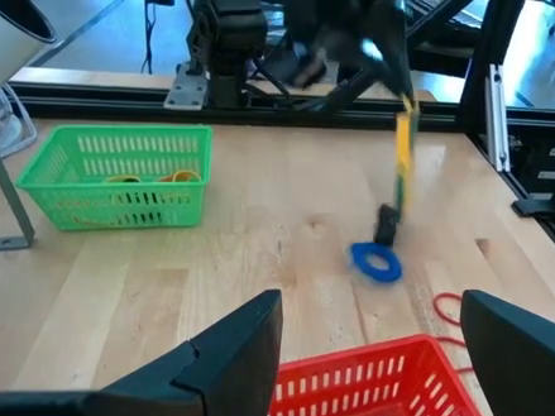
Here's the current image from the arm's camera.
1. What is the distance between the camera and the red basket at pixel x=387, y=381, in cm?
25.6
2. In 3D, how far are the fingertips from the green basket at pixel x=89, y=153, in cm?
42.6
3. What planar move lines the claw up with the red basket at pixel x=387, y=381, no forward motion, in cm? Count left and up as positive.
(-2.2, -12.0)
